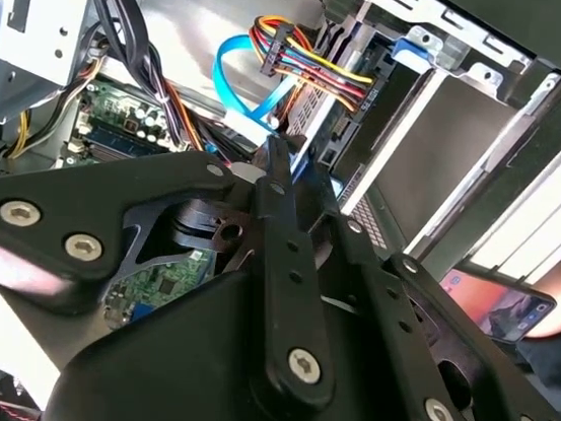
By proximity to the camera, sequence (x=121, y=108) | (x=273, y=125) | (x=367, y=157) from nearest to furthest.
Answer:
(x=367, y=157) → (x=273, y=125) → (x=121, y=108)

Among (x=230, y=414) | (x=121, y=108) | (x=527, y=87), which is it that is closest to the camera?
(x=230, y=414)

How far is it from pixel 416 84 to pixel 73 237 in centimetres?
17.6

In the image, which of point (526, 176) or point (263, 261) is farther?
point (526, 176)

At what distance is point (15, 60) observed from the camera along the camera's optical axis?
0.167m

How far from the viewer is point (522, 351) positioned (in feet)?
1.771

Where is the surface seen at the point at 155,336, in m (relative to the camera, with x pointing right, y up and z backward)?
(-0.021, -0.021, -0.066)

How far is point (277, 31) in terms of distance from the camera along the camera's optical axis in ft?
0.590

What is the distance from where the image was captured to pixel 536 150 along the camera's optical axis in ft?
0.629

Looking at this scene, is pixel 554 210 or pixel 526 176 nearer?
pixel 526 176

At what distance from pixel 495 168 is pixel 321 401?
0.178m

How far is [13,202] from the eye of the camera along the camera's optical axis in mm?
68

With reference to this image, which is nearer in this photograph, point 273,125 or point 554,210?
point 273,125

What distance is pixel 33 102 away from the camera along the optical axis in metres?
0.220

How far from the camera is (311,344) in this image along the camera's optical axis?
70mm

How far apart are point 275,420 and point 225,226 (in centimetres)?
6.0

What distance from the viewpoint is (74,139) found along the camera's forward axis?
0.324 meters

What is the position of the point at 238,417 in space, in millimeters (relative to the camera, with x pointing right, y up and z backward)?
(-6, -31, -61)

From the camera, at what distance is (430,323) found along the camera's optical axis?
0.361 ft

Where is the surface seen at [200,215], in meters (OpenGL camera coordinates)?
(-0.022, -0.001, -0.109)

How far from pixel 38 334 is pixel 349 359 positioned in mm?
57

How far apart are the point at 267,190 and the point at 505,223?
397 mm
